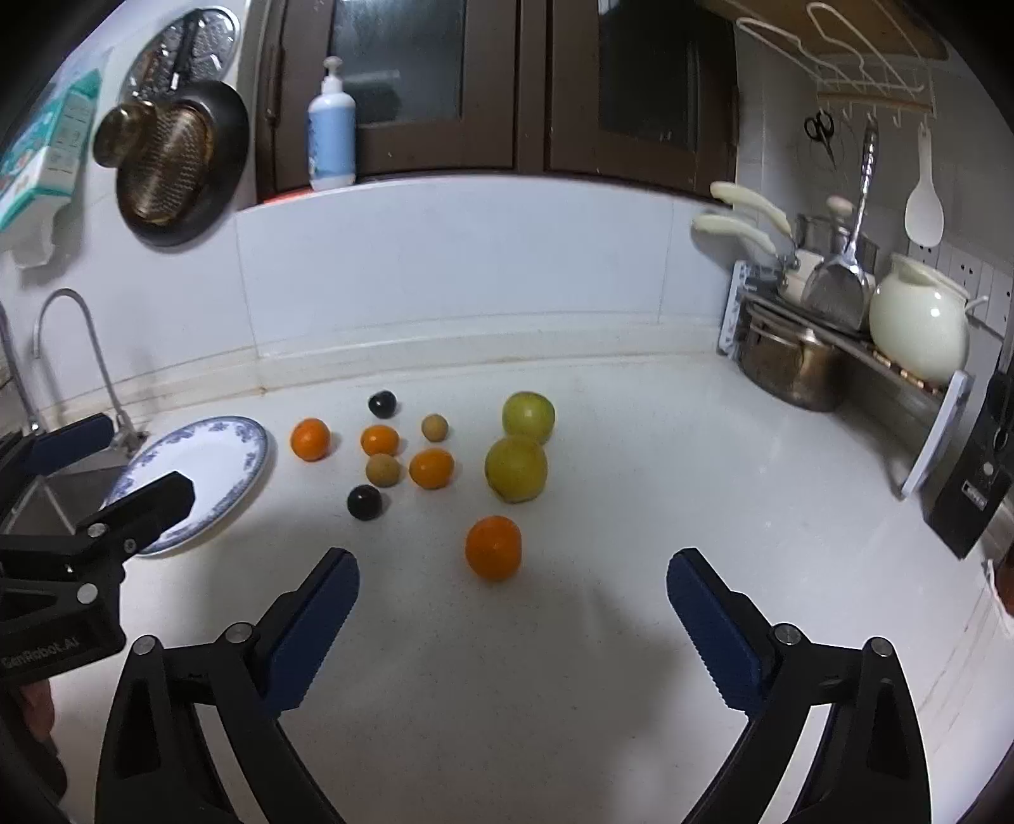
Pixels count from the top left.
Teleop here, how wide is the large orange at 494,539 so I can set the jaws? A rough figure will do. Probably around 0.03 m.
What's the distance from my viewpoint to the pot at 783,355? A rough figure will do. It's about 0.44 m away.
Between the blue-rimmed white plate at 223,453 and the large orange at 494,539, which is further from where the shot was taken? I think the blue-rimmed white plate.
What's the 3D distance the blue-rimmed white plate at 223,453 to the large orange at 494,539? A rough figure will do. Roughly 0.32 m.
